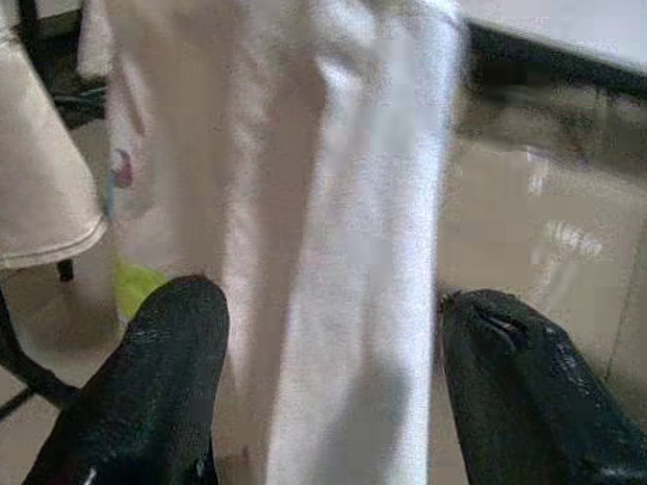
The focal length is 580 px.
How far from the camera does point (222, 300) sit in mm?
96

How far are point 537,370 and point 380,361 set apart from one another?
42mm

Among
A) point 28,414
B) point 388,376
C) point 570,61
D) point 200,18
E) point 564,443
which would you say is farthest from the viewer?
point 28,414

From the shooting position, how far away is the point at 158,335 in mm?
75

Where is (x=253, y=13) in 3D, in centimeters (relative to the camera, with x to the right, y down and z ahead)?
(-1.7, -5.7, 14.2)

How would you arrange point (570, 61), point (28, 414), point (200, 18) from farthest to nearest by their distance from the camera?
1. point (28, 414)
2. point (570, 61)
3. point (200, 18)

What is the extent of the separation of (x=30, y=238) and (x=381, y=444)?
577 millimetres

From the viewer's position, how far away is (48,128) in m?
0.56

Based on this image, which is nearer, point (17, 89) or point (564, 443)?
point (564, 443)

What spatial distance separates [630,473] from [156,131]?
0.19 m

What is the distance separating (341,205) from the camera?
0.12 meters

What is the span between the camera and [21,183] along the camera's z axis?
1.837 ft

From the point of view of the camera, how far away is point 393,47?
0.394 ft

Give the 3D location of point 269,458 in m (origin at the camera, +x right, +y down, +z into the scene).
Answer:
(-0.011, 0.045, 0.117)

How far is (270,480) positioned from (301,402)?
17 mm

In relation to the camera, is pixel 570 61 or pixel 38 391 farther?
pixel 38 391

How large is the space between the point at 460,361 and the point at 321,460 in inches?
1.57

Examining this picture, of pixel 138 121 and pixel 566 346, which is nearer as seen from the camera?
pixel 566 346

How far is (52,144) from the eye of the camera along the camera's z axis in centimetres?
56.6

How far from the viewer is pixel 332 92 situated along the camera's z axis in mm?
124

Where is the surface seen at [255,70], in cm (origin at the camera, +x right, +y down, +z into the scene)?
(-1.7, -4.3, 14.5)

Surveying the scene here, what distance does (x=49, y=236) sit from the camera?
58.8 cm

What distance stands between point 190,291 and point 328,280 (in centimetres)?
3.4
